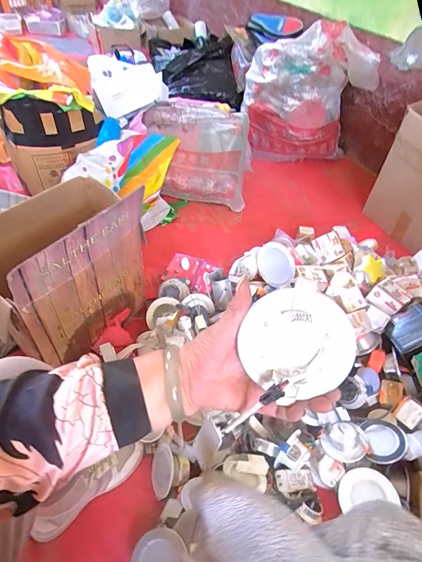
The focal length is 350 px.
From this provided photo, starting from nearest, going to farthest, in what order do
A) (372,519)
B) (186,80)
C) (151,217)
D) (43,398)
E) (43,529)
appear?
(372,519), (43,398), (43,529), (151,217), (186,80)

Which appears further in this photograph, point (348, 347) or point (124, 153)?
point (124, 153)

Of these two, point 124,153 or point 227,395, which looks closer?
point 227,395

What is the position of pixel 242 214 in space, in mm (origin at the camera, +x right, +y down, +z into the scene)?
(127, -266, 1372)

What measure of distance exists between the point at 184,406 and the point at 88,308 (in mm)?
485

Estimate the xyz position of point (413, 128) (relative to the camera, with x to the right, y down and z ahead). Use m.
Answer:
(0.661, -0.496, 1.126)

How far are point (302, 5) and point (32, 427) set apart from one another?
2.231 metres

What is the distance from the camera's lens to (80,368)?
313mm

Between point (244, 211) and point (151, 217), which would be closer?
point (151, 217)

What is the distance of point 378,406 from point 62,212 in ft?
2.924

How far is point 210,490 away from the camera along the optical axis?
1.015ft

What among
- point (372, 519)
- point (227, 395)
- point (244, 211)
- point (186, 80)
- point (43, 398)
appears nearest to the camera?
point (372, 519)

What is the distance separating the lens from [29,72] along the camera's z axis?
4.111ft

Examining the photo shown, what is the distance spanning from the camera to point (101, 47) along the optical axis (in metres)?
2.319

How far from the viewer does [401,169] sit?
4.065 ft

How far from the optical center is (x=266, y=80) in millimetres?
1367

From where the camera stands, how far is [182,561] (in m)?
0.609

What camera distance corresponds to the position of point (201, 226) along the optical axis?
50.48 inches

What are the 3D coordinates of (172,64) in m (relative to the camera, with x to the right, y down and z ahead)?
(-0.189, -1.063, 1.695)

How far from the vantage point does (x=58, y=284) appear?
623 millimetres

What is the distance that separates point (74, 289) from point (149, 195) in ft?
2.360

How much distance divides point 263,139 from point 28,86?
3.077ft

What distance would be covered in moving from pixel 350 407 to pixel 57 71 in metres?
1.422
